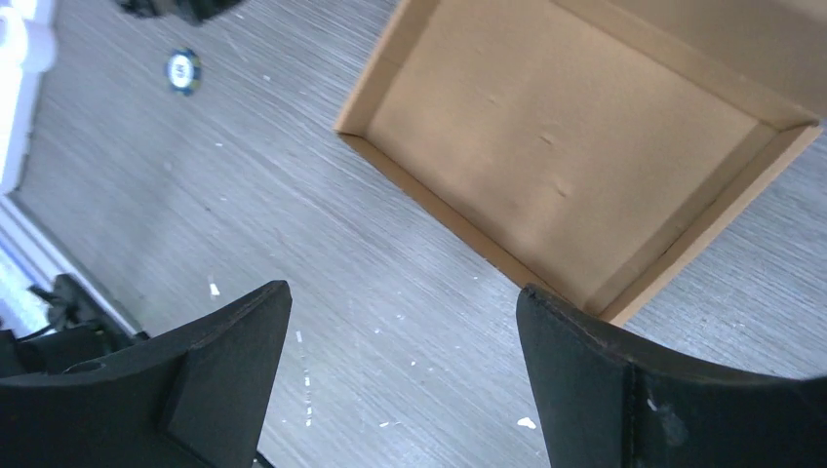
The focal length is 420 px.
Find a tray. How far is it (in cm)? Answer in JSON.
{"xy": [566, 136], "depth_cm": 23.8}
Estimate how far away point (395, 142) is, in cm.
28.3
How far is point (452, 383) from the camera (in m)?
0.29
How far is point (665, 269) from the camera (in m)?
0.20
